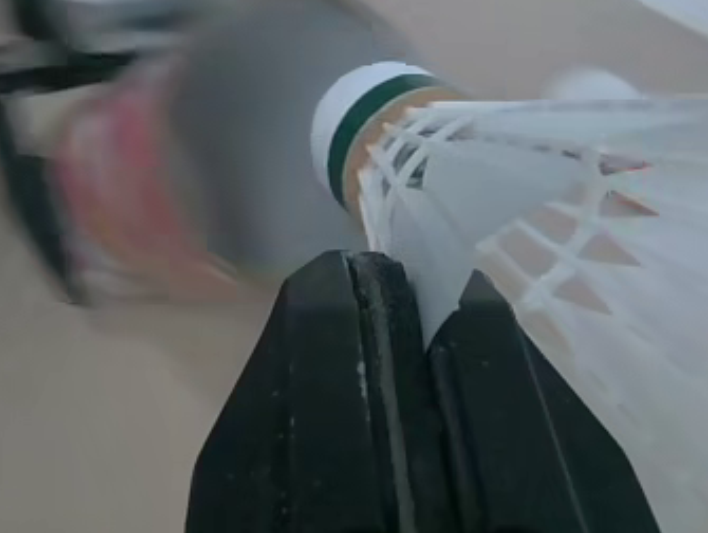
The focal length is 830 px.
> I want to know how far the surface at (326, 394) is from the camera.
6.6 cm
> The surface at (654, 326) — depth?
11.9 cm
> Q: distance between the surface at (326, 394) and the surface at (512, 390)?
1.5 cm
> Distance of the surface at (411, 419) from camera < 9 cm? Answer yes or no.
Yes
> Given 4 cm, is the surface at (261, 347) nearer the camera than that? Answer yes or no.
No
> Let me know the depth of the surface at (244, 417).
6.7 cm
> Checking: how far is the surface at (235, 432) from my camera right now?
6.6 cm
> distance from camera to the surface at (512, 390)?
6.8 cm
